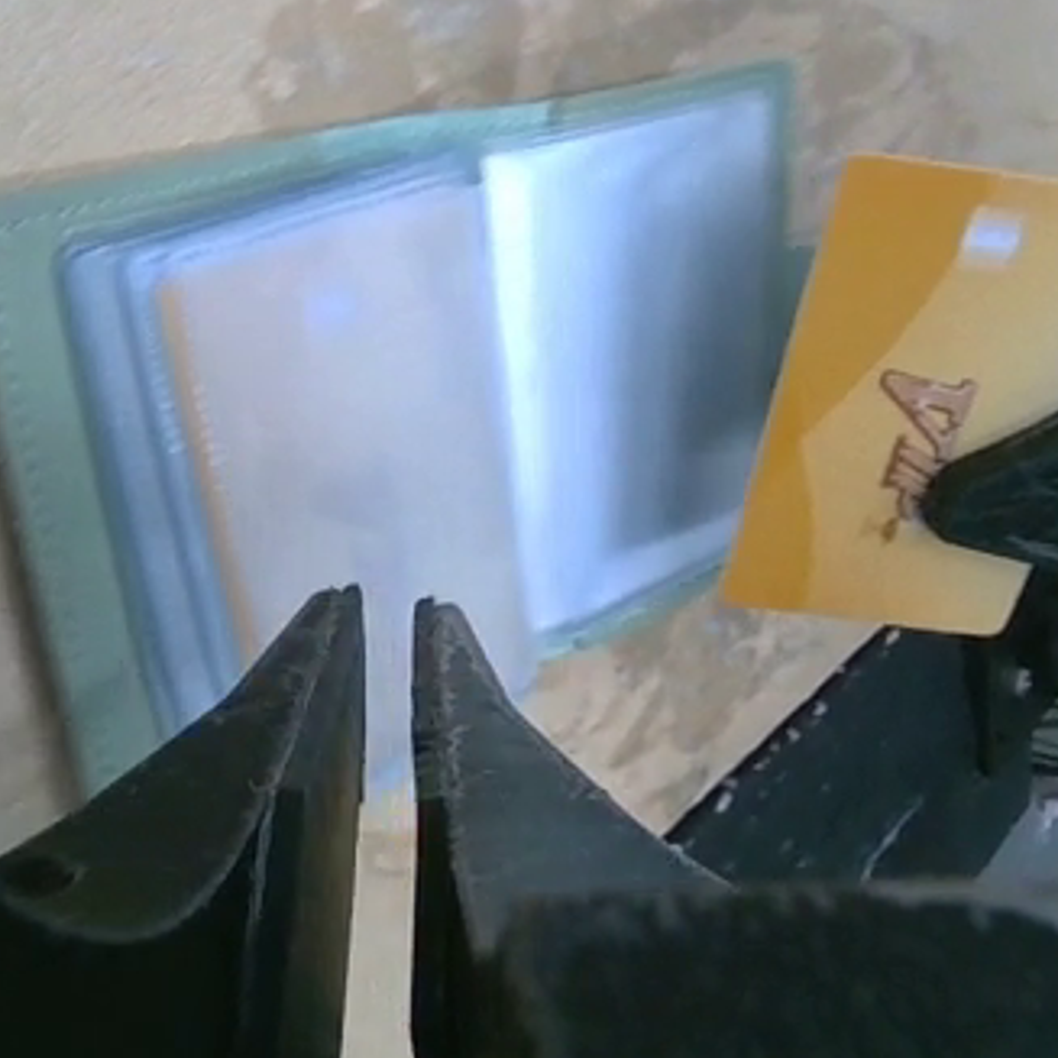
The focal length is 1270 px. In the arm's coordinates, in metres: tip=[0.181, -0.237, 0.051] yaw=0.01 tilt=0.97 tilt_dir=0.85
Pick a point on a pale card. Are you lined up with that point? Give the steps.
Pale card: pixel (321, 415)
Going straight down, the gripper lands at: (213, 557)
Gap right in the picture: about 0.018 m
Gap up in the picture: about 0.018 m
Picture right, in the arm's axes = (cos(yaw), sin(yaw)) = (cos(0.01), sin(0.01)) = (1.000, 0.010)
Picture up, in the arm's axes = (-sin(yaw), cos(yaw)) = (-0.010, 1.000)
Move = gap right * picture right + gap up * picture up = 0.018 * (1.000, 0.010) + 0.018 * (-0.010, 1.000) = (0.018, 0.018) m
Goal = tip + move = (0.181, -0.237) + (0.018, 0.018) = (0.199, -0.219) m
Distance to move = sqrt(0.018^2 + 0.018^2) = 0.025 m
Lined up (within 0.02 m)? 0.025 >= 0.02, so no
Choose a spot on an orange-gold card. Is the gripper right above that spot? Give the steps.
Orange-gold card: pixel (946, 386)
Going straight down, the gripper lands at: (213, 557)
Gap right in the picture: about 0.111 m
Gap up in the picture: about 0.018 m
Picture right, in the arm's axes = (cos(yaw), sin(yaw)) = (cos(0.01), sin(0.01)) = (1.000, 0.010)
Picture up, in the arm's axes = (-sin(yaw), cos(yaw)) = (-0.010, 1.000)
Move = gap right * picture right + gap up * picture up = 0.111 * (1.000, 0.010) + 0.018 * (-0.010, 1.000) = (0.111, 0.019) m
Goal = tip + move = (0.181, -0.237) + (0.111, 0.019) = (0.292, -0.218) m
Distance to move = sqrt(0.111^2 + 0.019^2) = 0.113 m
Lined up (within 0.02 m)? 0.113 >= 0.02, so no
